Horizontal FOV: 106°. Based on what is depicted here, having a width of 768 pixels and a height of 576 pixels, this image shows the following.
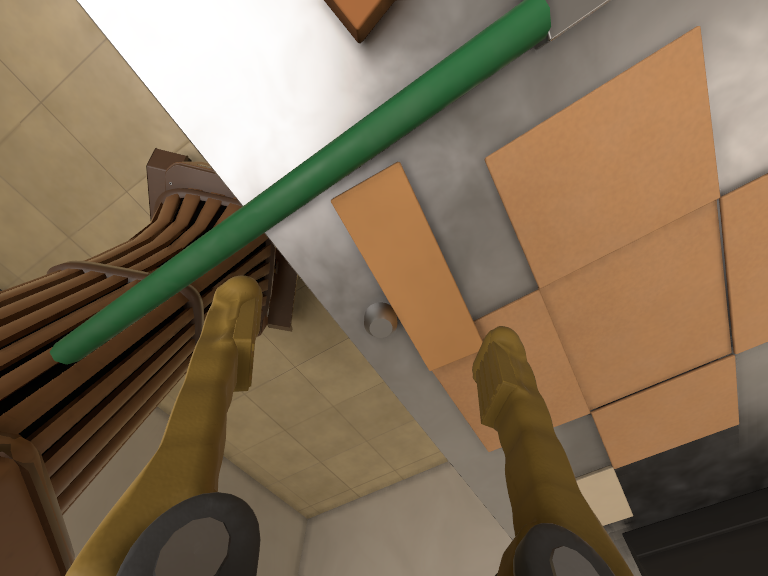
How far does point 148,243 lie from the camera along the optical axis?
652mm

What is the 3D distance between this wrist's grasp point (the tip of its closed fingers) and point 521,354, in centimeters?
6.4

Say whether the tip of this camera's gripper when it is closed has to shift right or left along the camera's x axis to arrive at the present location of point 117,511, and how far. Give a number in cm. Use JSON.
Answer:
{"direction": "left", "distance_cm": 3.9}

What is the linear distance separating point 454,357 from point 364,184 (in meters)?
0.21

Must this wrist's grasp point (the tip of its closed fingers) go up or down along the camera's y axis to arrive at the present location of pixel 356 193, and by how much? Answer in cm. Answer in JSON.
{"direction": "up", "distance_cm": 10.2}

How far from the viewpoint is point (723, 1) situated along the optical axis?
219 mm

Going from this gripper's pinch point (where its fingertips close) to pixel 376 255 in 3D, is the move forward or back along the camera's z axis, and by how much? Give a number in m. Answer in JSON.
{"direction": "forward", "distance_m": 0.146}

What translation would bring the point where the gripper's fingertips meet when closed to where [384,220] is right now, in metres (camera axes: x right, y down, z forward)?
(0.004, -0.081, 0.132)

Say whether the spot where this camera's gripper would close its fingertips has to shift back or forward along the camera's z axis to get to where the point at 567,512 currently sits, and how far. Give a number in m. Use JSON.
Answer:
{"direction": "back", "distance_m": 0.070}

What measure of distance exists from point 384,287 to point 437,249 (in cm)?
6.5

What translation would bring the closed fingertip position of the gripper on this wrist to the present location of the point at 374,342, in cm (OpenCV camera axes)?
(-0.7, 4.5, 20.5)

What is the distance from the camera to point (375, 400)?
4.690ft

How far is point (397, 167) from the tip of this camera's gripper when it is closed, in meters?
0.17

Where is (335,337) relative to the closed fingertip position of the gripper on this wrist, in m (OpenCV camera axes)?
(-0.208, 0.197, 1.130)

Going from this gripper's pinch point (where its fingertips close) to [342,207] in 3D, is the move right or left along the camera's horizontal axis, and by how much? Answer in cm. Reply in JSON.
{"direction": "left", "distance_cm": 3.4}

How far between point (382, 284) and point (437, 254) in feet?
0.20

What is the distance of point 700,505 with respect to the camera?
0.51 m

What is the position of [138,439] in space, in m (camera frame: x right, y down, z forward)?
(-1.071, 0.661, 1.264)

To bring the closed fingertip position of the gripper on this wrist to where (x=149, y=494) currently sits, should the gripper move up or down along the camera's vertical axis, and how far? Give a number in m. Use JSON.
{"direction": "down", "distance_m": 0.017}

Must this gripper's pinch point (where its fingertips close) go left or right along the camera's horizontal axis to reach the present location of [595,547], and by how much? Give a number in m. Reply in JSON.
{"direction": "right", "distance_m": 0.047}
